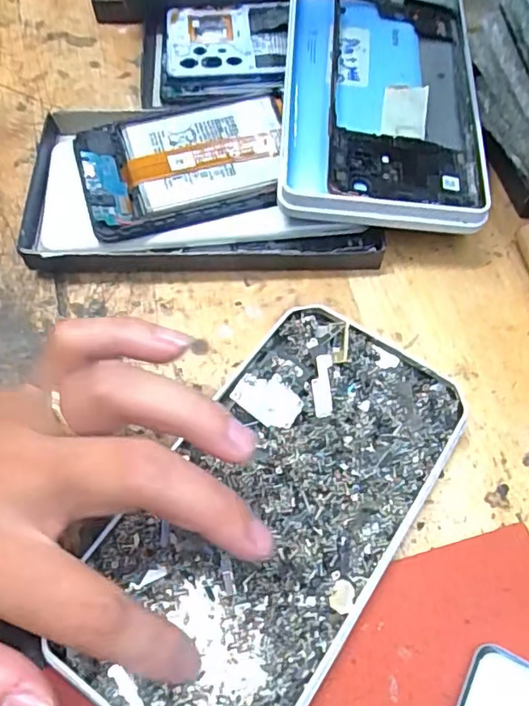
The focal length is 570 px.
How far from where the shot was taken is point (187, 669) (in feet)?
0.63

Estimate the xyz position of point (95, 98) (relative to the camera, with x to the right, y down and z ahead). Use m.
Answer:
(-0.098, -0.147, 0.347)

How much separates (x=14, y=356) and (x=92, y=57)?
20.2 cm

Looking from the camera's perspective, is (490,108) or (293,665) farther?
(490,108)

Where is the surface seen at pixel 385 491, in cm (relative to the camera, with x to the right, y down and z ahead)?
(5.0, 5.7, 22.8)

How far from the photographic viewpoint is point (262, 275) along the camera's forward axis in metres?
0.29

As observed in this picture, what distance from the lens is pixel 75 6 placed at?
380 mm

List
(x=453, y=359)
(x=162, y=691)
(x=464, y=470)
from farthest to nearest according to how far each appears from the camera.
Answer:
(x=453, y=359)
(x=464, y=470)
(x=162, y=691)

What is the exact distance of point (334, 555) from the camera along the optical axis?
20.7 cm

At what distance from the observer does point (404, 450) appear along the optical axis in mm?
234

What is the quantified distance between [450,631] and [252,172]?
223 millimetres

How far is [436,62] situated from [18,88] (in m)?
0.24

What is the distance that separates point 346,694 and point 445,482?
0.09 m

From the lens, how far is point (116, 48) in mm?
364

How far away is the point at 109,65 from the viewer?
1.168ft

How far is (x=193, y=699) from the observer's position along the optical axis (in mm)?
196

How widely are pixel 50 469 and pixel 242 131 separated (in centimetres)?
20.2

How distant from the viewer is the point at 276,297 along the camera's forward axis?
28.1 cm

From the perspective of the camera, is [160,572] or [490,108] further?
[490,108]

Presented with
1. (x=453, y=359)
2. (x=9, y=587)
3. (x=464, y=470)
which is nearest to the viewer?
(x=9, y=587)

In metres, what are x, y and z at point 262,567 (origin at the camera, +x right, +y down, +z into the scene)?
(-0.001, 0.079, 0.207)

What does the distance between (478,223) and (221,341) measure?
133 mm

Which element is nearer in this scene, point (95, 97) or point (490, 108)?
point (490, 108)
